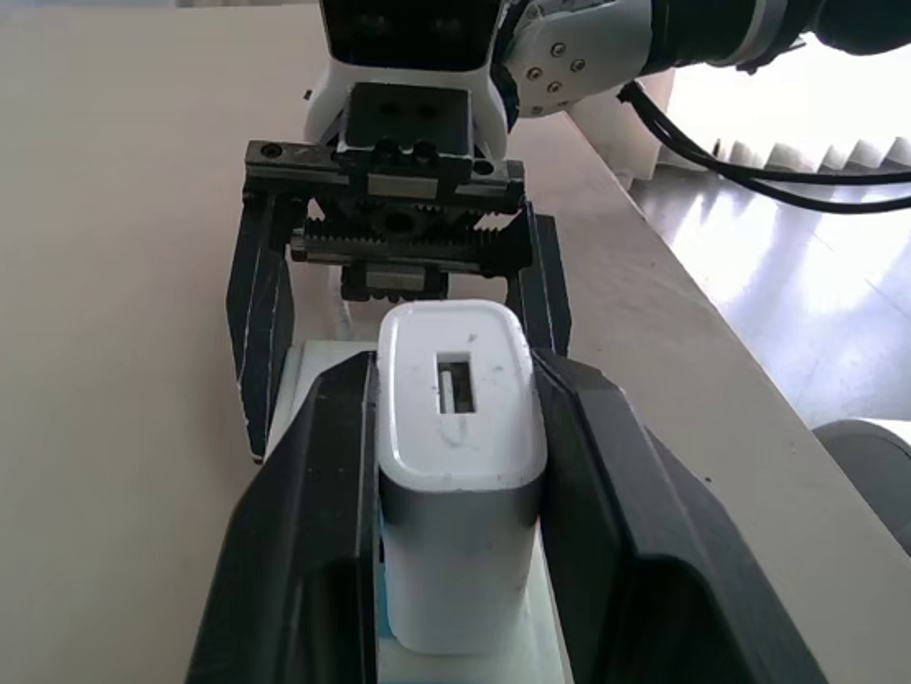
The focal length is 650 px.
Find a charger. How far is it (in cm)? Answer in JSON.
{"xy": [457, 496], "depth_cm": 8.0}
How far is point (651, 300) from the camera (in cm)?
24.5
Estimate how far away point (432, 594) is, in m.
0.10
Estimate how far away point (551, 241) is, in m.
0.18
